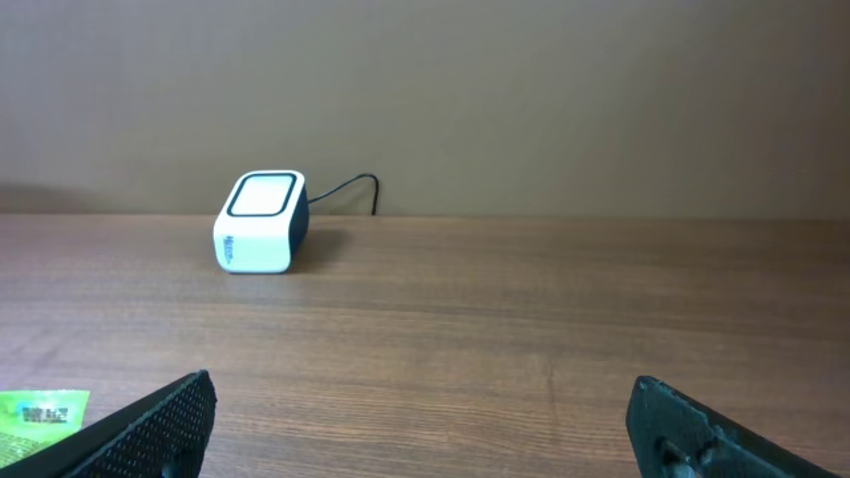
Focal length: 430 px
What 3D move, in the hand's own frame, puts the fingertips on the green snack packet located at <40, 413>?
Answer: left 26.4 centimeters, then down 16.2 centimeters, then forward 14.4 centimeters
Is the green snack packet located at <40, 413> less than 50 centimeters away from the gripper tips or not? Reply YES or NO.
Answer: YES
